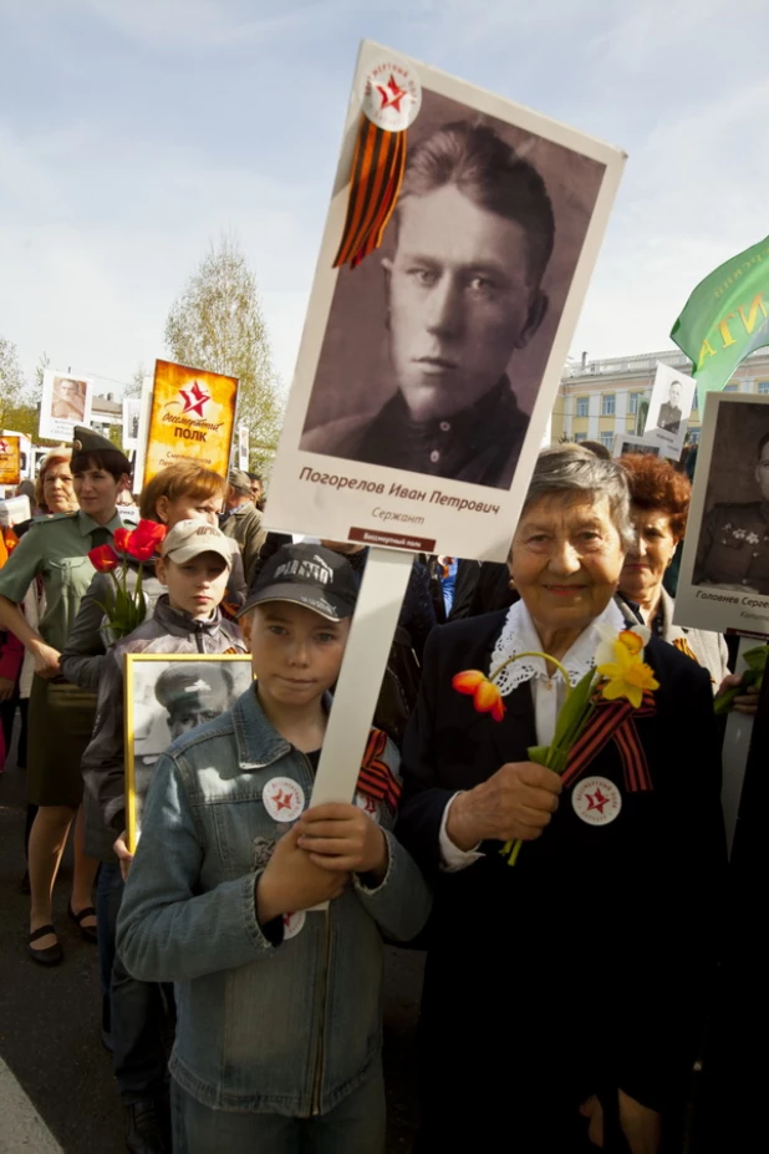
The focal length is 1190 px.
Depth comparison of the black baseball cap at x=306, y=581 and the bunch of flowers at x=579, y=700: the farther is the black baseball cap.
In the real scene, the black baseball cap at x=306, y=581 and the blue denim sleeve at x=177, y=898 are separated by 0.45 m, point to point.
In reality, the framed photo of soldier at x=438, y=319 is 0.28 m wide.
